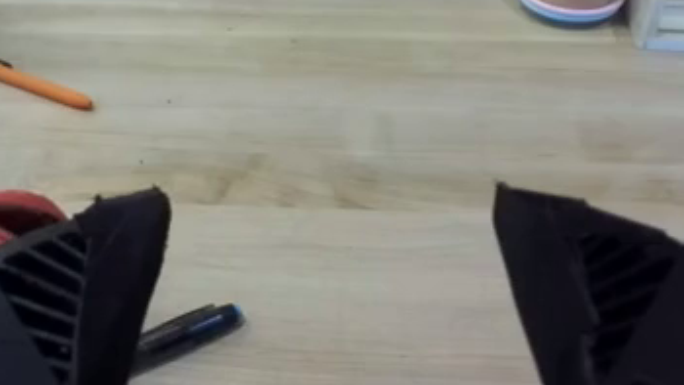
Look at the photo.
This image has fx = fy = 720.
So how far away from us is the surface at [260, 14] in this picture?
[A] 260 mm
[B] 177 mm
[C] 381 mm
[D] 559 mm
D
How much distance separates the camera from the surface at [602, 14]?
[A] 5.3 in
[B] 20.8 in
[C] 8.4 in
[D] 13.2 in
B
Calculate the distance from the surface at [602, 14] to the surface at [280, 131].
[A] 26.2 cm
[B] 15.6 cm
A
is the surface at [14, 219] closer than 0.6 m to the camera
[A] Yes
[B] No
A
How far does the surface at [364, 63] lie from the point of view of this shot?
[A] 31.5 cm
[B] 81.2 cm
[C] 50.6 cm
C
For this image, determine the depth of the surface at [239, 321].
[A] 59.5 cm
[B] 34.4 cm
B
